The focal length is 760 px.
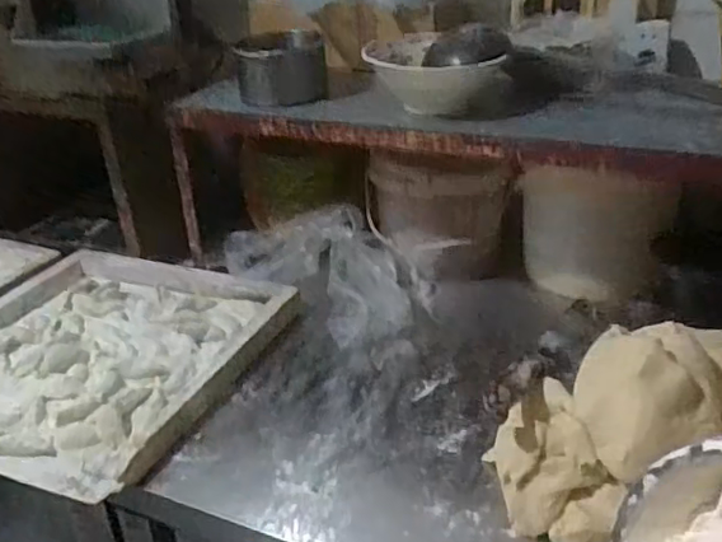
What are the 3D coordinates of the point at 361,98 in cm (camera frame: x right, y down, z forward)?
(0.1, -26.8, 117.7)

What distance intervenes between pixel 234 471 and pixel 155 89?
2.053 ft

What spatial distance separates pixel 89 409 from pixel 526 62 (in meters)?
0.743

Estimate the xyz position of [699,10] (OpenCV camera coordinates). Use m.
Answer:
(0.517, -0.397, 1.156)

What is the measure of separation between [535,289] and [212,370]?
509 mm

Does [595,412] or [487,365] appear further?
[487,365]

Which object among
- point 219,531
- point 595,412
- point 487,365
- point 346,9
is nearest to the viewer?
point 595,412

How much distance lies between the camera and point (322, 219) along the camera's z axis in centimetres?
124.3

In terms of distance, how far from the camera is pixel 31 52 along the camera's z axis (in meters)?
1.216

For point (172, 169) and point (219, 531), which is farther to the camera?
point (172, 169)

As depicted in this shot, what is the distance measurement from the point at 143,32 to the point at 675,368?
910mm

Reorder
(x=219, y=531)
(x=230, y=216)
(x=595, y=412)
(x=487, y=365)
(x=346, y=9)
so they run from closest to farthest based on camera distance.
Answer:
(x=595, y=412) → (x=219, y=531) → (x=487, y=365) → (x=346, y=9) → (x=230, y=216)

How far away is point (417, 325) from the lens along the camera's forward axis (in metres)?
1.134

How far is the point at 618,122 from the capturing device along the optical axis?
40.65 inches

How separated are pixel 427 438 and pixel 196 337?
1.315ft

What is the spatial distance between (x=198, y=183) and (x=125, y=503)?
1.800 ft

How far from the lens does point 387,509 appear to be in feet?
2.687

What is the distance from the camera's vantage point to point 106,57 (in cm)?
116.9

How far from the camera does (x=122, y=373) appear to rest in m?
1.056

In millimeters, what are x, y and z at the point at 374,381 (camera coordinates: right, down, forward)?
(18, 150, 1033)

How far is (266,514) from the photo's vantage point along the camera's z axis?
83.8 centimetres

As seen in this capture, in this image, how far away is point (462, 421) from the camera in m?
0.944

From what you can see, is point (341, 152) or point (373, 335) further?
point (341, 152)
